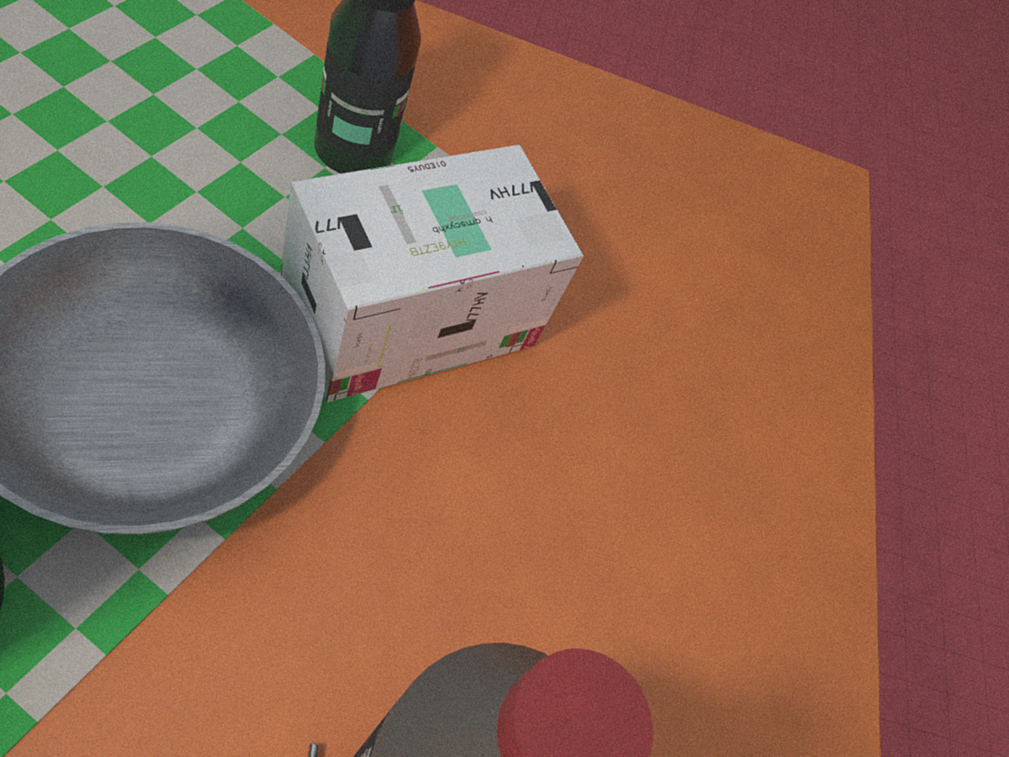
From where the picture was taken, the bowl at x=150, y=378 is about 412 mm away.
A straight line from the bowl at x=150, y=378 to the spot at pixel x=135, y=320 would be 30 mm long.
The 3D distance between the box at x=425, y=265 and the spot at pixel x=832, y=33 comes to 1791 mm.
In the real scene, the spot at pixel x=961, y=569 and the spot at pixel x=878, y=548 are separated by 130 mm, point to point.
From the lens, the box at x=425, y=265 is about 390 mm away.
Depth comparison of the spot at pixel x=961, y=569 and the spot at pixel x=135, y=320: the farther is the spot at pixel x=961, y=569.
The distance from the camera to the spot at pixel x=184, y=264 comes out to 426 mm.
